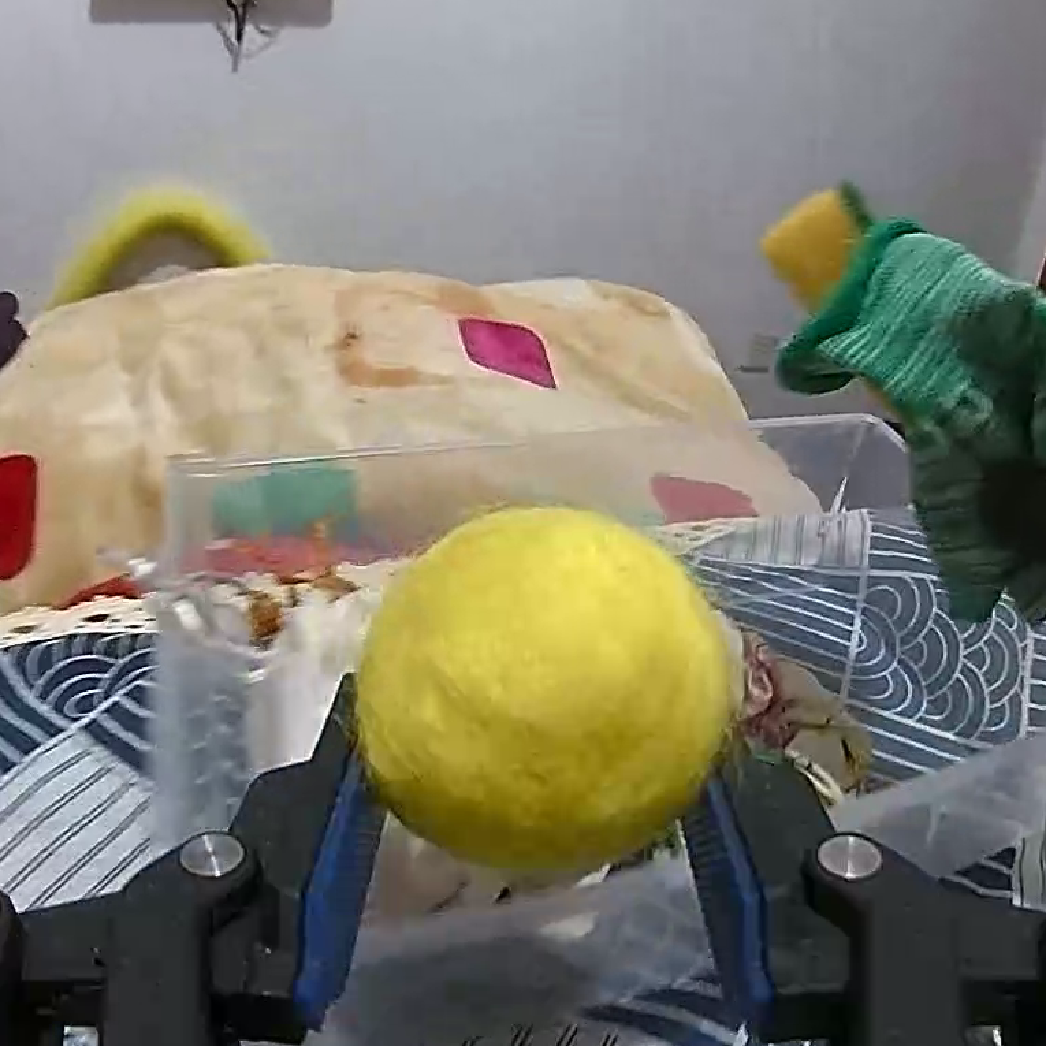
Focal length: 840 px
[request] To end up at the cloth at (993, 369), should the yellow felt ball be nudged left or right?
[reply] Right.
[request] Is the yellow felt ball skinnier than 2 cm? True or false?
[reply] False.
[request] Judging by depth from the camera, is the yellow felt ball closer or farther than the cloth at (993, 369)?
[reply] Closer.
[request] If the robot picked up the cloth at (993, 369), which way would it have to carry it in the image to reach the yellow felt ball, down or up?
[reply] Down.
